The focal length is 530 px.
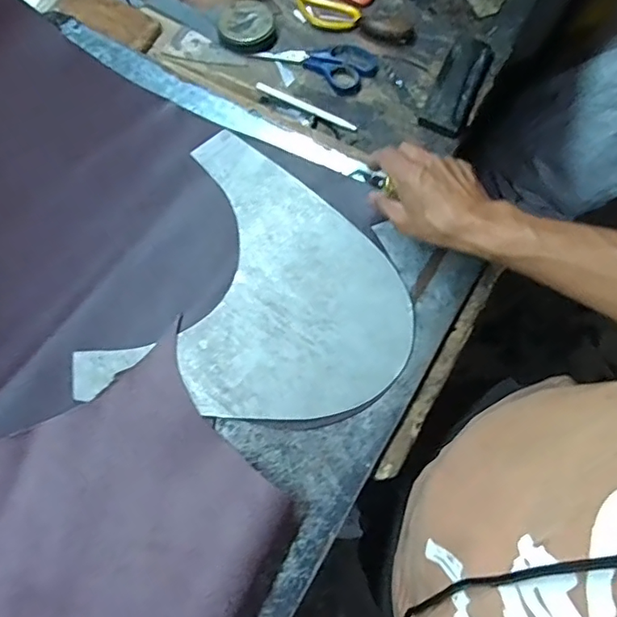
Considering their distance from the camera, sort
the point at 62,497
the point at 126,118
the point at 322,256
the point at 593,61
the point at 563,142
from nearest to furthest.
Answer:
the point at 62,497 < the point at 322,256 < the point at 126,118 < the point at 593,61 < the point at 563,142

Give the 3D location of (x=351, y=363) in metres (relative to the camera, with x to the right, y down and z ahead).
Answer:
(0.045, 0.057, 0.545)

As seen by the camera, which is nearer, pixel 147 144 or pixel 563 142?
pixel 147 144

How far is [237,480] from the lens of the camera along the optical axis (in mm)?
493

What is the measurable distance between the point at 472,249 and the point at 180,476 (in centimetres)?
34.7

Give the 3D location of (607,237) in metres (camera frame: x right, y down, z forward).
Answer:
(0.239, -0.057, 0.424)

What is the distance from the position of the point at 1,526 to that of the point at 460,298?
50.9 cm

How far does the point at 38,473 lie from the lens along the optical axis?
0.508 meters

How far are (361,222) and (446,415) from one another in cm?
106.2

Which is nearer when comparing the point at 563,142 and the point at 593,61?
the point at 593,61

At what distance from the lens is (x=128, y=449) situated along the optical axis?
515 mm

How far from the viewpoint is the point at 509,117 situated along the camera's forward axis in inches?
48.73

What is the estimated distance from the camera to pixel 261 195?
0.607 metres

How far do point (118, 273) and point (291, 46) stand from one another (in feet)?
1.257

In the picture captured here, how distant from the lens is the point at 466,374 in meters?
1.489

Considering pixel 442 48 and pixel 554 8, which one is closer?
pixel 442 48

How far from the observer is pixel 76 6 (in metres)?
0.701

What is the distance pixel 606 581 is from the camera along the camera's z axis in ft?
0.776

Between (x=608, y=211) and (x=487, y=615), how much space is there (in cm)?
154.3

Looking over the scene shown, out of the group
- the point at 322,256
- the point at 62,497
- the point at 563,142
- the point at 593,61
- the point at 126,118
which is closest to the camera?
the point at 62,497

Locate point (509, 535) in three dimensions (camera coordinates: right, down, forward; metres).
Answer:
(0.126, 0.143, 0.333)

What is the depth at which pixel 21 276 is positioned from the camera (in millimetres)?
589

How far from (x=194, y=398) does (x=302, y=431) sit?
0.376 ft
